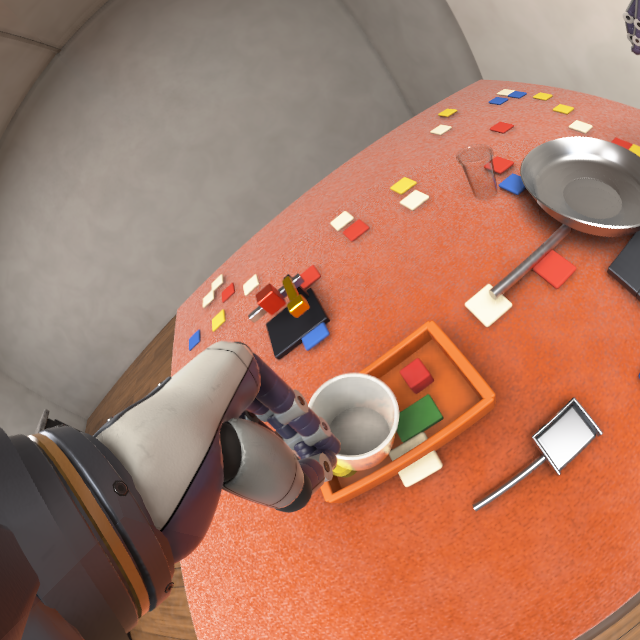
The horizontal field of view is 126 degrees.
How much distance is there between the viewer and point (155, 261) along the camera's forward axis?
2659mm

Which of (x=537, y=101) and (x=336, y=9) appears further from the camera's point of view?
(x=336, y=9)

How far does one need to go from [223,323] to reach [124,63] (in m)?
2.700

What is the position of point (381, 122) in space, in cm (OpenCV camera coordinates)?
(63.4, -203.5, 247.4)

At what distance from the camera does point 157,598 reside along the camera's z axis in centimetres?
3.9

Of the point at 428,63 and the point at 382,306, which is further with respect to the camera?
the point at 428,63

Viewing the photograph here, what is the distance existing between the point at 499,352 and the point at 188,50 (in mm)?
2947

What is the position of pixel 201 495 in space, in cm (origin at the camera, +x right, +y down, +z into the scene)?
(-3.2, 4.8, 6.4)

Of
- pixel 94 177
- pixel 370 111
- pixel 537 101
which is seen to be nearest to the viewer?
pixel 537 101

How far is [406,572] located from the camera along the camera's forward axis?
0.224 m

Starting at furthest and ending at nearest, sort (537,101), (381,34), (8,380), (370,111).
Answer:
(8,380), (370,111), (381,34), (537,101)

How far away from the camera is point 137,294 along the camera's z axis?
2.794m

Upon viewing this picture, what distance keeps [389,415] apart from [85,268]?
11.073 ft

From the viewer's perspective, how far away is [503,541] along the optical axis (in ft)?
0.625

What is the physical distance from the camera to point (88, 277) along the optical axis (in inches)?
96.11

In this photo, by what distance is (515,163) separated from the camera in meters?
0.438

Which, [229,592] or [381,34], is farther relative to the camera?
[381,34]

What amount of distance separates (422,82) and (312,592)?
3.117 m

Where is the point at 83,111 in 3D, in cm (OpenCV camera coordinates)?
(-209.4, -184.6, 147.7)

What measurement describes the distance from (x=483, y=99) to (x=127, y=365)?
430.7 centimetres

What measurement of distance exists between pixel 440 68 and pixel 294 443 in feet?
8.789

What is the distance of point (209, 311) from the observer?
807 mm

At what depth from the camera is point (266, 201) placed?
269.1 centimetres
